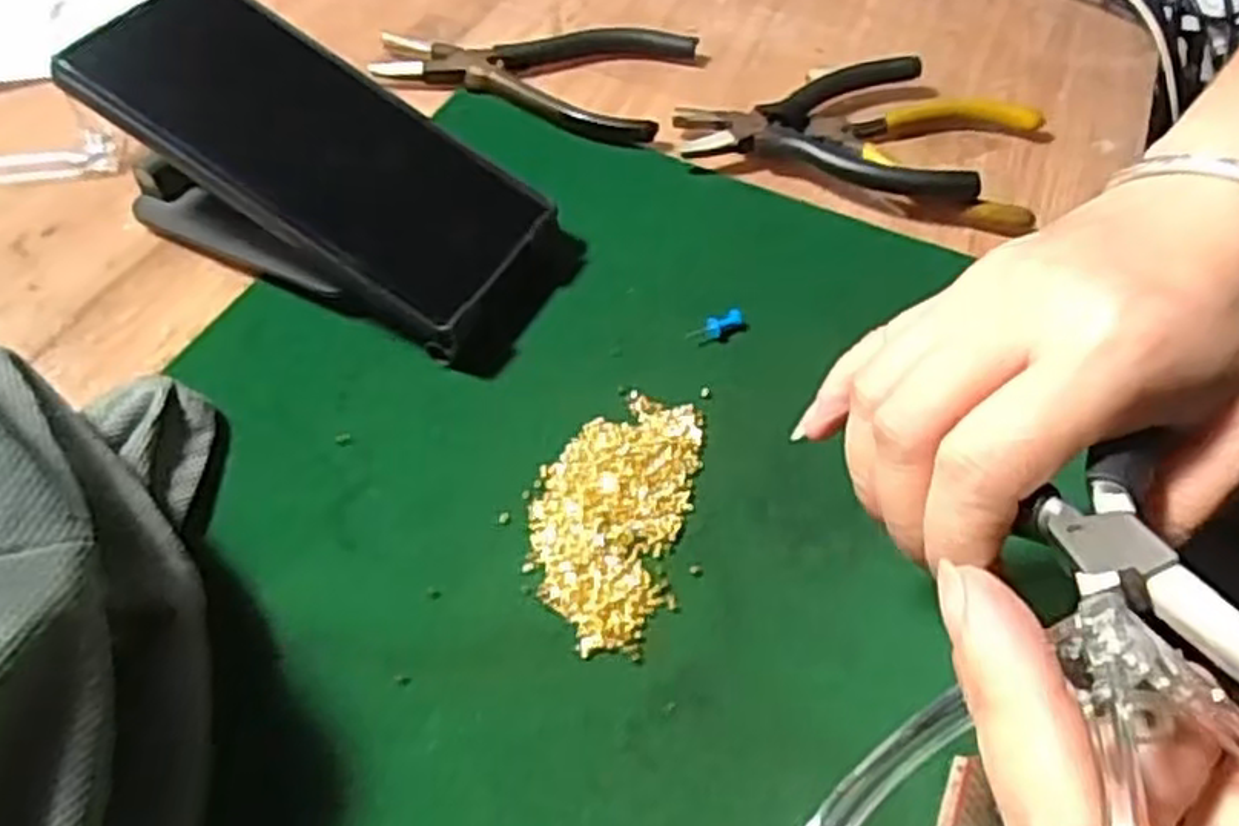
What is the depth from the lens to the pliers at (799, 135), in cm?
44.8
